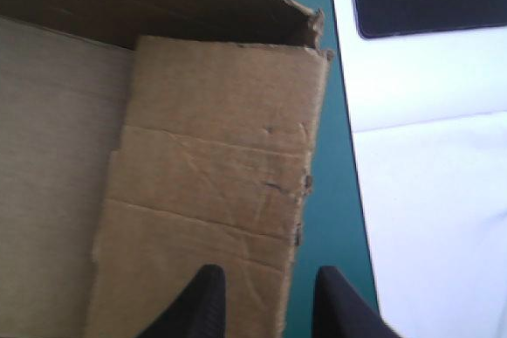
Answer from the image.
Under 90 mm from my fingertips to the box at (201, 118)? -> No
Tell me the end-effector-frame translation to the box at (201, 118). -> Left: 33 mm, up: 29 mm and forward: 104 mm
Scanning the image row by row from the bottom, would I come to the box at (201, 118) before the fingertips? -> No
